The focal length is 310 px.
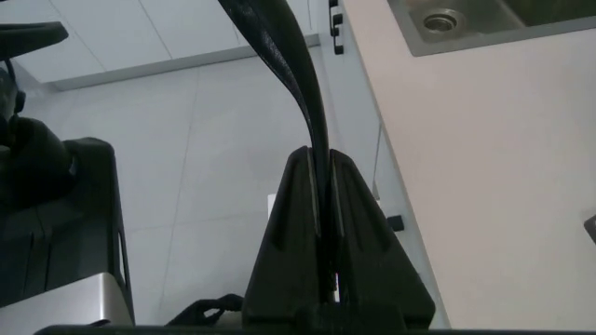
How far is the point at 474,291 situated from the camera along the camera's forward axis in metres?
0.222

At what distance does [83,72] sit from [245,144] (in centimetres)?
111.8

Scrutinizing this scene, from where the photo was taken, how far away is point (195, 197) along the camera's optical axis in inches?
47.37

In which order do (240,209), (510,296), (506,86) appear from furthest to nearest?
(240,209)
(506,86)
(510,296)

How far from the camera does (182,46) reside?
5.056 ft

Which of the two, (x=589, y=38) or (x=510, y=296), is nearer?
(x=510, y=296)

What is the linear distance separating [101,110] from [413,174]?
74.78 inches

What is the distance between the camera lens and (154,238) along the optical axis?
3.741ft

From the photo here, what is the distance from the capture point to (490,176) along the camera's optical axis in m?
0.278

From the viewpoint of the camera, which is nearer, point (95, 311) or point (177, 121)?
point (95, 311)

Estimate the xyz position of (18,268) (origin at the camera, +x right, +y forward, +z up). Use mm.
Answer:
(-286, 302, -107)

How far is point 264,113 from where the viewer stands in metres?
1.372

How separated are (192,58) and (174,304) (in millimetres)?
1216

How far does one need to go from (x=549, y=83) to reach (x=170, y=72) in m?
1.796

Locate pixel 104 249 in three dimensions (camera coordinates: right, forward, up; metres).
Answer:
(-0.195, 0.300, -0.086)

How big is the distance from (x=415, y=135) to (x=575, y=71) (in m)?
0.219

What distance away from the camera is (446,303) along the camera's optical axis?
0.720 ft

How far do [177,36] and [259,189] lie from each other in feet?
3.043

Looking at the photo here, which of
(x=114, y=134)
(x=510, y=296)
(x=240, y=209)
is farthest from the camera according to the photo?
(x=114, y=134)

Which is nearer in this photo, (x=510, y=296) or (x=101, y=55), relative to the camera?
(x=510, y=296)

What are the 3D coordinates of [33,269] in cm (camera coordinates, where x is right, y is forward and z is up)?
(-26.7, 29.9, -10.7)

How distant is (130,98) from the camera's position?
1.702 meters

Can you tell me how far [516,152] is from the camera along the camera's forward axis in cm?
29.1
